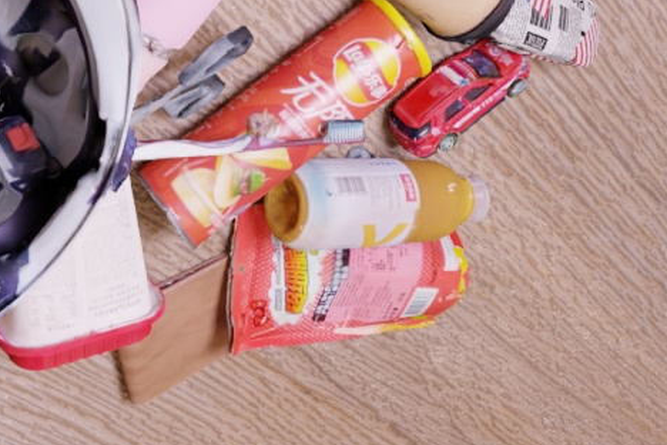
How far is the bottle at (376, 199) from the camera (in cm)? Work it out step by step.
Opposite edges: (263, 203), (488, 203)
Actual span ~ 17.2 cm
Span in the image = 488 - 263 = 225 px
Focal length ~ 1310 px
Depth = focal length * actual span / span in the image = 1310 * 17.2 / 225 = 100.1 cm
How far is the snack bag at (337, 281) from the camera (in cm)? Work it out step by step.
Opposite edges: (226, 284), (465, 253)
Actual span ~ 19.4 cm
Span in the image = sqrt((465 - 226)**2 + (284 - 253)**2) = 241 px
Depth = focal length * actual span / span in the image = 1310 * 19.4 / 241 = 105.5 cm
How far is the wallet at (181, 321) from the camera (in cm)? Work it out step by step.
Opposite edges: (224, 254), (131, 401)
Actual span ~ 13.6 cm
Span in the image = sqrt((224 - 131)**2 + (401 - 254)**2) = 174 px
Depth = focal length * actual span / span in the image = 1310 * 13.6 / 174 = 102.4 cm
